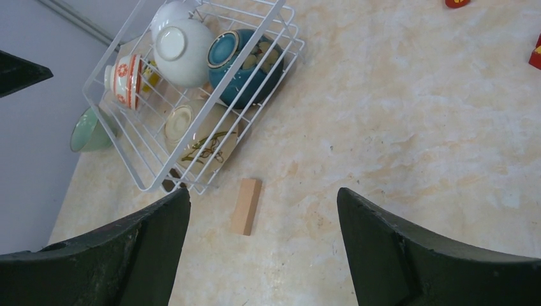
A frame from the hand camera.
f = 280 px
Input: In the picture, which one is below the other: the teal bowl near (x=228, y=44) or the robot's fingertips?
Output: In the picture, the robot's fingertips are below the teal bowl near (x=228, y=44).
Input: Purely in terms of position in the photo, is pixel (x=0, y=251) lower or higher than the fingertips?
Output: Pixel (x=0, y=251) is lower in the photo.
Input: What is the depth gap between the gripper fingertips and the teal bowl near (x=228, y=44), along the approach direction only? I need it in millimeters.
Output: I'd say 284 mm.
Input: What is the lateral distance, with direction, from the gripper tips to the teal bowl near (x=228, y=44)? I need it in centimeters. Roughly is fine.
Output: For the teal bowl near (x=228, y=44): 5 cm to the left.
